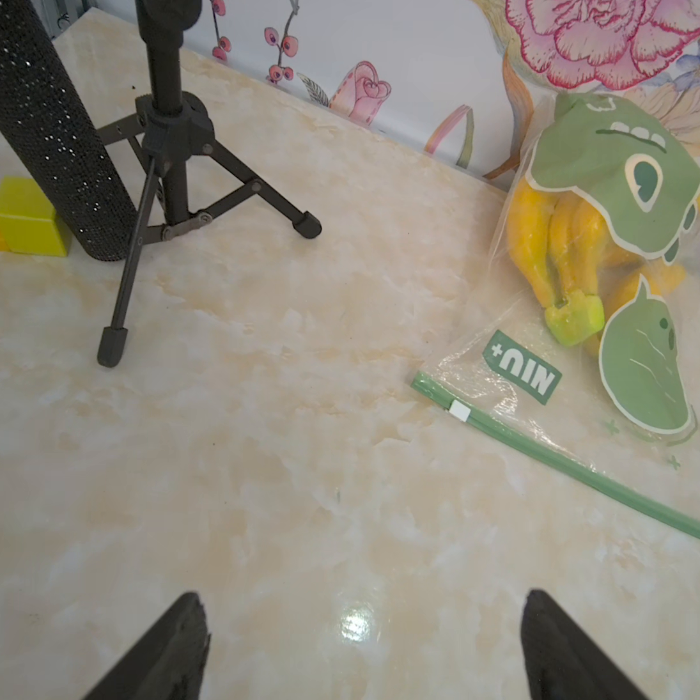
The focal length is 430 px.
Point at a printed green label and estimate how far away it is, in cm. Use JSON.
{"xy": [506, 355], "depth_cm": 30.2}
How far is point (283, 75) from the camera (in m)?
0.430
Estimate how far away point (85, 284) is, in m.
0.263
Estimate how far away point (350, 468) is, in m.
0.263
